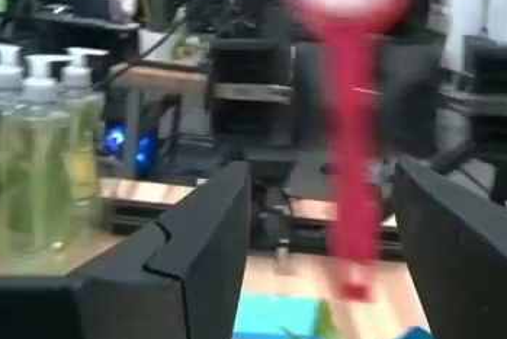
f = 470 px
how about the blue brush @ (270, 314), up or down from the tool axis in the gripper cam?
down

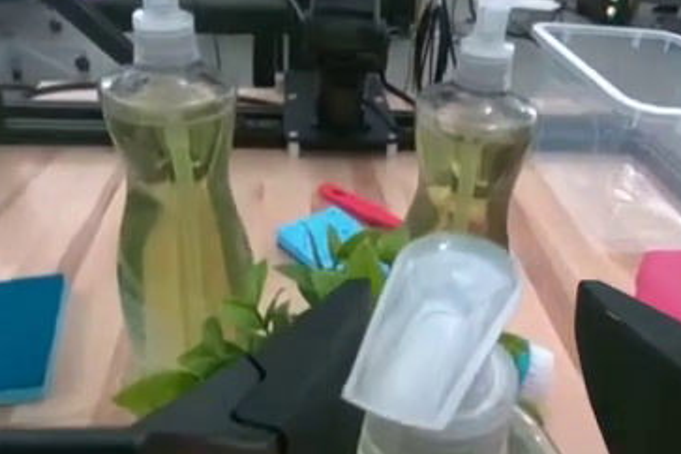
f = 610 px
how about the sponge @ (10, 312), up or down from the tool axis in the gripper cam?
down

